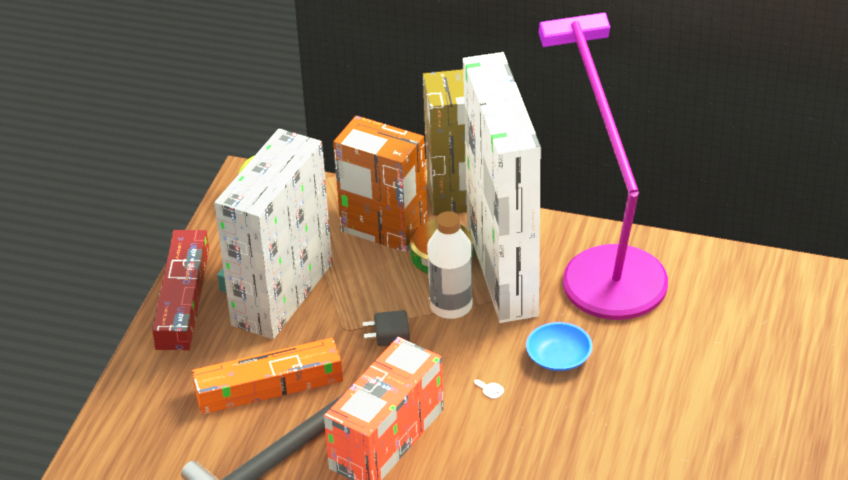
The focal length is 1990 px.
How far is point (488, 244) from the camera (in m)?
2.602
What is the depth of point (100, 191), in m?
3.850
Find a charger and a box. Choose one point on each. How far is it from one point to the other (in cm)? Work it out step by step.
Charger: pixel (388, 327), depth ≈ 257.8 cm
Box: pixel (267, 375), depth ≈ 250.3 cm
Offset in the image plane ≈ 16.1 cm
Depth offset = 257.8 - 250.3 = 7.5 cm
Total distance = sqrt(offset in the image plane^2 + depth offset^2) = sqrt(16.1^2 + 7.5^2) = 17.8 cm
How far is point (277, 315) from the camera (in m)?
2.594
